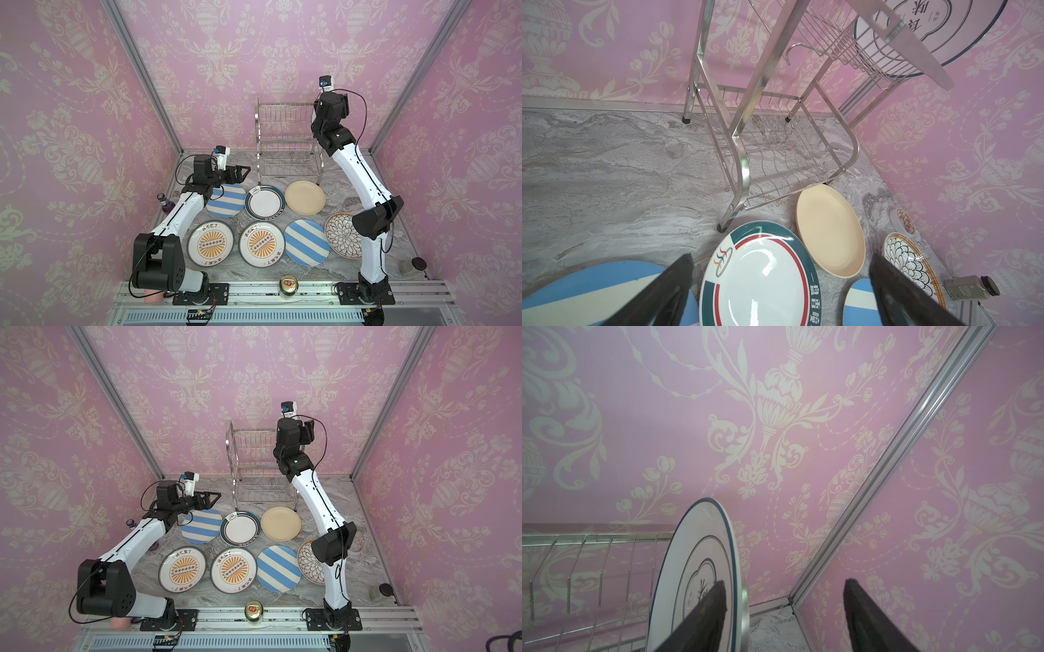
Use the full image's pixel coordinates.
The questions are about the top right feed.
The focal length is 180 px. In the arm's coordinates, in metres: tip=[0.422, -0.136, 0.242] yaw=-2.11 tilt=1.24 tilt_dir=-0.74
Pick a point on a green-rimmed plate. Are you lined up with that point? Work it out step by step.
Green-rimmed plate: pixel (761, 282)
Spot straight below the gripper: (694, 306)
Error right in the image ≈ 0.100 m
Error up in the image ≈ 0.034 m
Image right, in the arm's axes = (cos(yaw), sin(yaw)) = (cos(-2.11), sin(-2.11)) = (-0.513, -0.858)
Image up, in the arm's axes = (-sin(yaw), cos(yaw)) = (0.858, -0.513)
Move = error right · image right + error up · image up = 0.100 · (-0.513, -0.858) + 0.034 · (0.858, -0.513) = (-0.022, -0.103) m
Target = tip + move = (0.422, -0.136) + (-0.022, -0.103) = (0.400, -0.239) m
Distance to move = √((-0.022)² + (-0.103)²) = 0.105 m
Lined up (within 0.02 m)? 0.105 ≥ 0.02, so no
